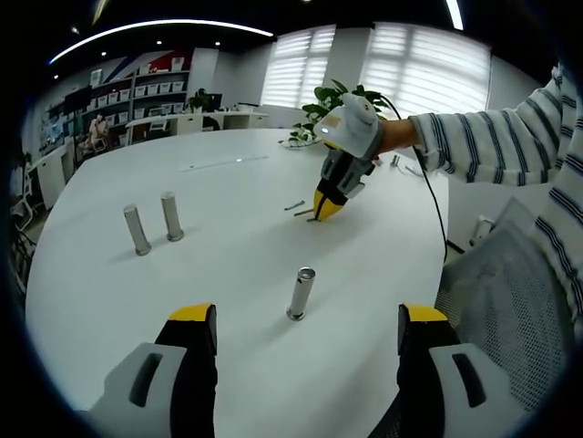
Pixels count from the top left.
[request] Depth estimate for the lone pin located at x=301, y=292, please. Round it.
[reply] Roughly 0.15m.
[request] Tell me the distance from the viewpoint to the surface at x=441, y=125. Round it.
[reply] Roughly 0.21m.
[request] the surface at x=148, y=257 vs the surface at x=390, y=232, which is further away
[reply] The surface at x=390, y=232.
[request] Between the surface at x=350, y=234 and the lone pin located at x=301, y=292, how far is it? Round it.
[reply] Roughly 0.19m.
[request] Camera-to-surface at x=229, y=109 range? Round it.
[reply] Roughly 2.98m.
